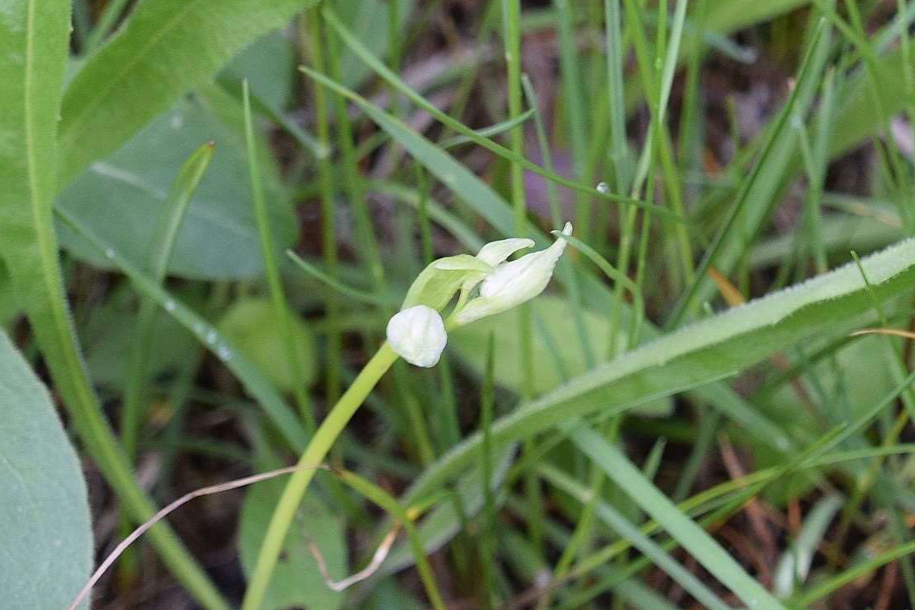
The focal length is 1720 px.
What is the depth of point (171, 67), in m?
0.307
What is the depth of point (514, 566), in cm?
37.4
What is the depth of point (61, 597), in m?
0.280
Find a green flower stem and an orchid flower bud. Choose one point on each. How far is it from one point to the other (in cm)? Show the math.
Green flower stem: at (264, 580), depth ≈ 29.7 cm
Orchid flower bud: at (512, 279), depth ≈ 23.9 cm
Offset across the image ≈ 5.6 cm
Depth offset = 29.7 - 23.9 = 5.8 cm
Distance = √(offset across the image² + depth offset²) = √(5.6² + 5.8²) = 8.1 cm
